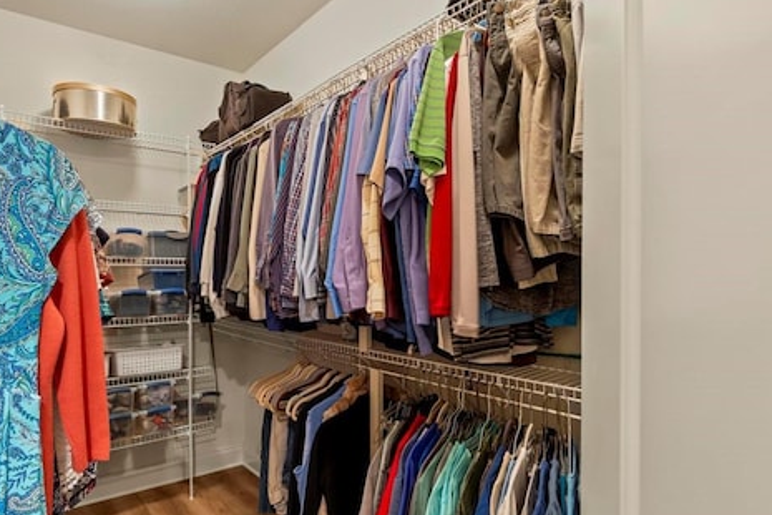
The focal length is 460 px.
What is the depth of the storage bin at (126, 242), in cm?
253.1
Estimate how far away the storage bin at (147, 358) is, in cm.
250.4
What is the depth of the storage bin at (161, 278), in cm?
265.6
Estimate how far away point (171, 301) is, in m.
2.674
